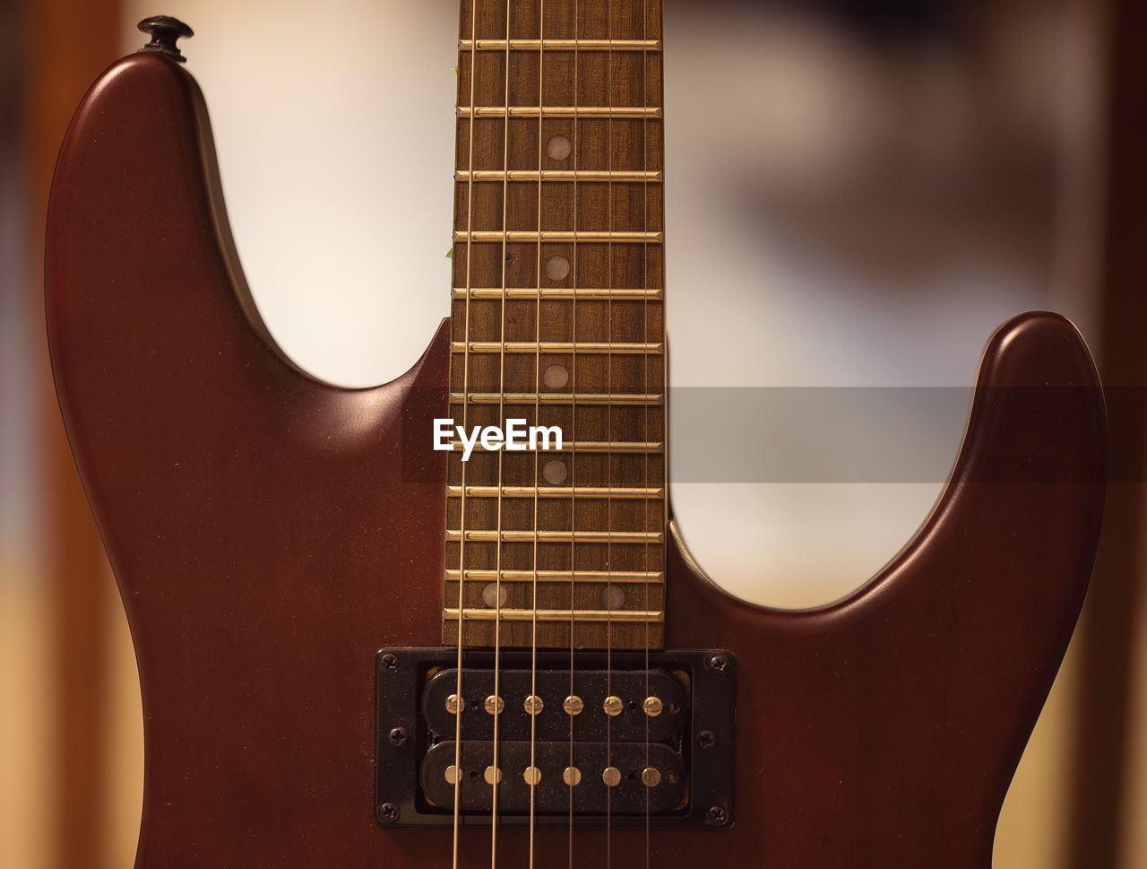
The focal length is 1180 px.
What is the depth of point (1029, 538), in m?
0.303
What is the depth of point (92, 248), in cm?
30.5
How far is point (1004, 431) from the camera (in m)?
0.303
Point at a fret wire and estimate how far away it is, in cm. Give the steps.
Pixel: (559, 614)
Endpoints: (444, 614), (664, 614)
Apparent size = 664 - 444 = 220 px
Actual size ~ 5.7 cm
Distance = focal length * actual size / apparent size = 1180 * 5.7 / 220 = 30.6 cm
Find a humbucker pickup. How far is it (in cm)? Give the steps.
Pixel: (554, 737)
Endpoints: (379, 737), (729, 737)
Apparent size = 729 - 379 = 350 px
Actual size ~ 9.0 cm
Distance = focal length * actual size / apparent size = 1180 * 9.0 / 350 = 30.3 cm
